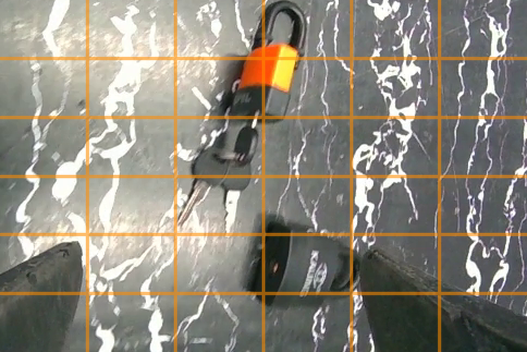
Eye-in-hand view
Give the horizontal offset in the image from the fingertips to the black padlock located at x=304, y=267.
right: 55 millimeters
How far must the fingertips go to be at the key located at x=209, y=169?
158 millimeters
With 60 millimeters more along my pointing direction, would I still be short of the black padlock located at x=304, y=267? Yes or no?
yes
